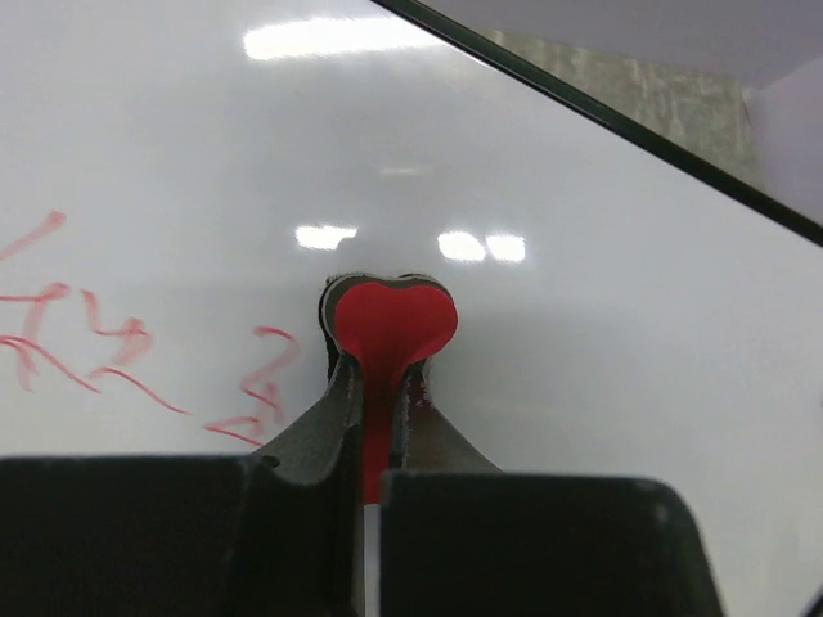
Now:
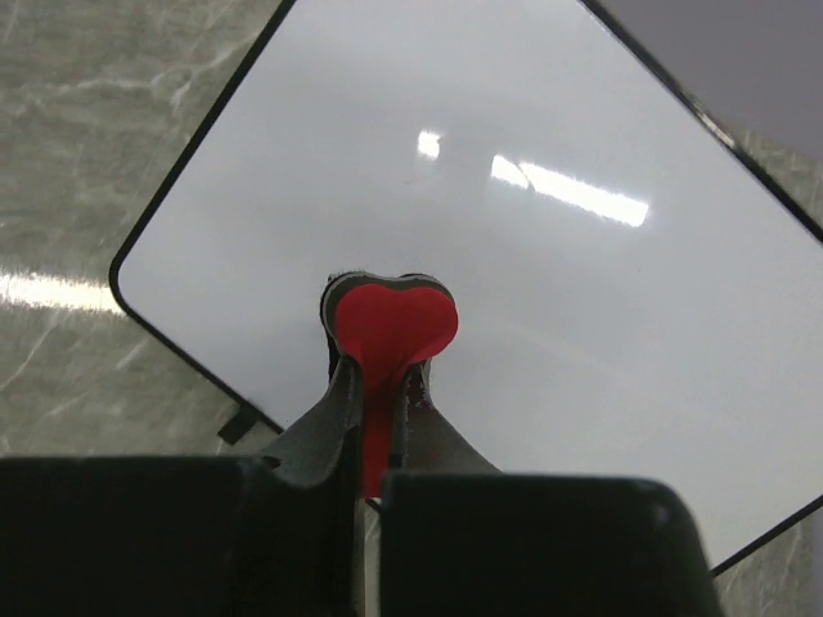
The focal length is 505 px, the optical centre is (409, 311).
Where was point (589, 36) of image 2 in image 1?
out of view
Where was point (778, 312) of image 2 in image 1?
[663, 311]
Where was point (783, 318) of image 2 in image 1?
[674, 318]
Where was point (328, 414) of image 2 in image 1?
on the gripper
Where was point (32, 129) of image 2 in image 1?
out of view
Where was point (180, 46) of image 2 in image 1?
out of view
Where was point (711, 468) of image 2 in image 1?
hidden
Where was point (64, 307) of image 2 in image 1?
out of view
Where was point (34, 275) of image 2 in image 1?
out of view
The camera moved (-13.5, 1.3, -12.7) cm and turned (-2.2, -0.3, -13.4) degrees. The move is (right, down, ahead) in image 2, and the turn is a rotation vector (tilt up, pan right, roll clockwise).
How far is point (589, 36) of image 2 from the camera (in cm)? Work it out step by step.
In image 1: out of view, so can't triangulate
Depth by eye ≈ 26.9 cm
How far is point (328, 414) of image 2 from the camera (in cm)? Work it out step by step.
In image 1: it moves with the camera, so can't triangulate
Depth by eye ≈ 10.1 cm
